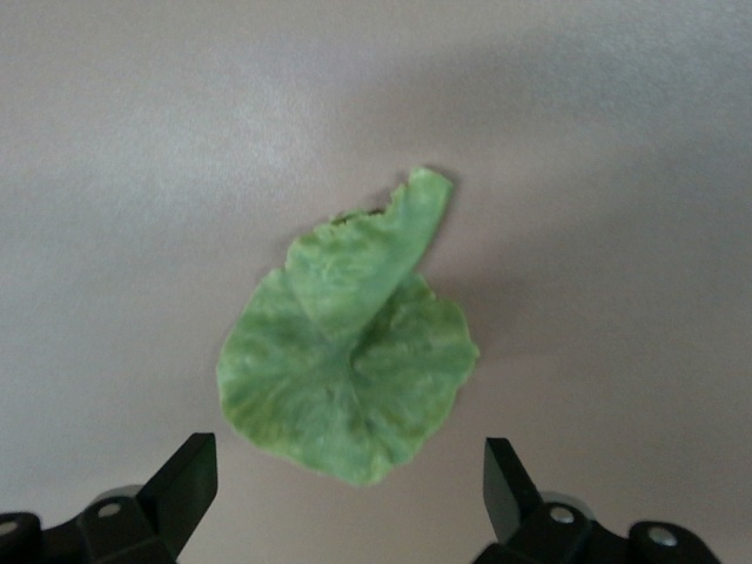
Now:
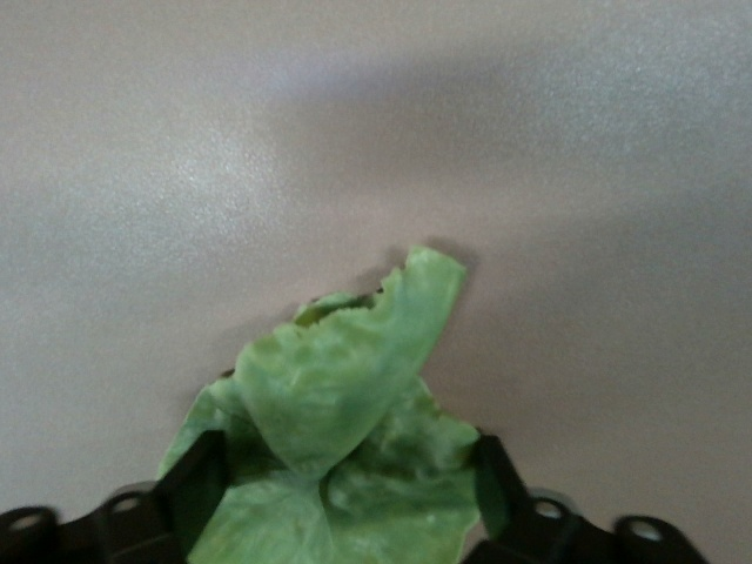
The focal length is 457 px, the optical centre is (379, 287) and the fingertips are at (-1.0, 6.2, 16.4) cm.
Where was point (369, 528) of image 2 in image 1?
[383, 386]
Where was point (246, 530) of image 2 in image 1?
[288, 395]
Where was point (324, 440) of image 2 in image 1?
[349, 312]
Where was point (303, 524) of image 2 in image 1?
[333, 387]
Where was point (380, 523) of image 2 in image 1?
[392, 383]
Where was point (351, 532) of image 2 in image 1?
[370, 390]
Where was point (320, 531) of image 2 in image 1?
[346, 390]
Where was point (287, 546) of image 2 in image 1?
[321, 405]
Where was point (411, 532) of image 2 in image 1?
[415, 390]
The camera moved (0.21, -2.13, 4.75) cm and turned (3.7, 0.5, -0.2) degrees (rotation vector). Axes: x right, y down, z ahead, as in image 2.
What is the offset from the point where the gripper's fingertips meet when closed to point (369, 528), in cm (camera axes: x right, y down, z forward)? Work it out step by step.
Same point in image 1: (383, 386)
Lens distortion: small
With the camera's turn undone = (383, 386) rotated by (-3.7, -0.5, 0.2) degrees = (379, 417)
Parallax in y = 417 - 528 = -111 px
Pixels from centre = 417 - 287 = 130 px
Depth = (focal length * move down - pixels from centre * move ahead) / parallax = (457 * (-2.13) - 130 * 4.75) / (-111) = (-973.41 - 617.5) / (-111) = -1590.91 / (-111) = 14.3 cm
Right of the camera = (x - centre x) * depth / focal length = (369 - 379) * 14.3 / 457 = -0.3 cm
Down from the camera = (y - centre y) * depth / focal length = (528 - 287) * 14.3 / 457 = 7.5 cm
From the fingertips = (right, down, depth) - fingertips = (-0.3, 7.5, 14.3) - (-1.0, 6.2, 16.4) = (0.7, 1.3, -2.1) cm
Between the fingers? maybe
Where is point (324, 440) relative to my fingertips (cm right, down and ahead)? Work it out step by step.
Same point in image 1: (349, 312)
Lens distortion: small
With the camera's turn undone = (349, 312) rotated by (-3.7, -0.5, 0.2) degrees = (345, 342)
Parallax in y = 342 - 440 = -98 px
Pixels from centre = 342 - 287 = 55 px
Depth = (focal length * move down - pixels from centre * move ahead) / parallax = (457 * (-2.13) - 55 * 4.75) / (-98) = (-973.41 - 261.25) / (-98) = -1234.66 / (-98) = 12.6 cm
Right of the camera = (x - centre x) * depth / focal length = (324 - 379) * 12.6 / 457 = -1.5 cm
Down from the camera = (y - centre y) * depth / focal length = (440 - 287) * 12.6 / 457 = 4.2 cm
From the fingertips = (right, down, depth) - fingertips = (-1.5, 4.2, 12.6) - (-1.0, 6.2, 16.4) = (-0.5, -2.0, -3.8) cm
Between the fingers? no
